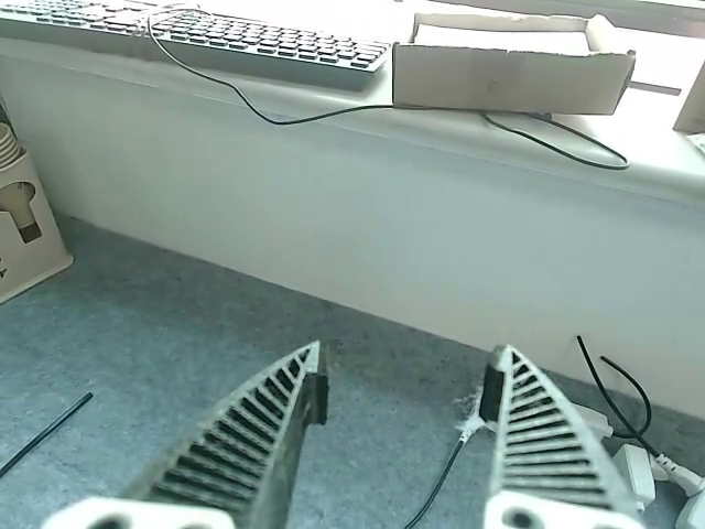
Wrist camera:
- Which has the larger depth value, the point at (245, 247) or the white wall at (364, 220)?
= point at (245, 247)
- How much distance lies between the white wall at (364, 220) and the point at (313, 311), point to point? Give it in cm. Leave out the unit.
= 14.4
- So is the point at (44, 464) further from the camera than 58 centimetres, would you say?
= No.
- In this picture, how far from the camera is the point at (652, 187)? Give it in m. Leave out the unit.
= 0.373
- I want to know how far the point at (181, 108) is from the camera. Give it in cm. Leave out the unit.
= 53.4
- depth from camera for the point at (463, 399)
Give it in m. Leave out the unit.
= 0.512
